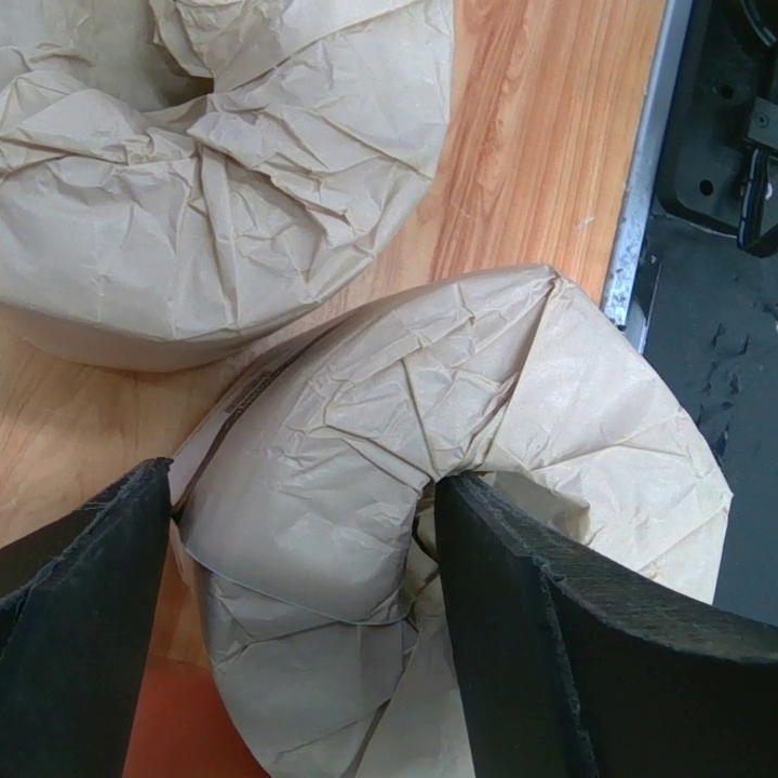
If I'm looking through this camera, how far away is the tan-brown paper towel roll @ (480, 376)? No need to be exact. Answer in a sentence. Relative to the camera, the tan-brown paper towel roll @ (480, 376) sits at a depth of 12 centimetres.
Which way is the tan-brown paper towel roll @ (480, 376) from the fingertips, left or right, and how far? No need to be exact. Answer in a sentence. Measured left/right from the fingertips, the tan-brown paper towel roll @ (480, 376) sits 3 centimetres to the right.
